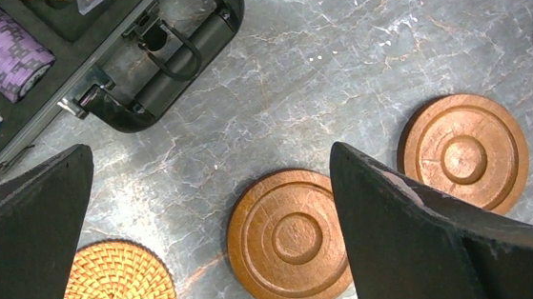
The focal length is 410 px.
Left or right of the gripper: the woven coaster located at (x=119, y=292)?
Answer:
Left.
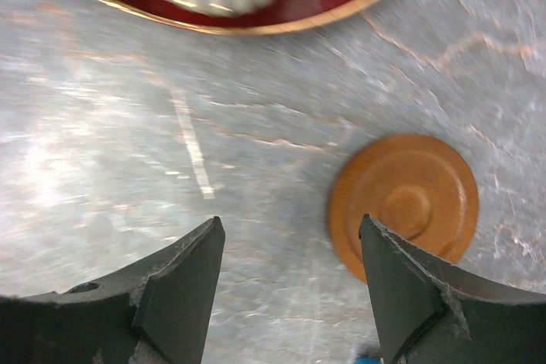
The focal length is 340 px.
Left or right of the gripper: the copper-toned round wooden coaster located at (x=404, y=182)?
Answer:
Right.
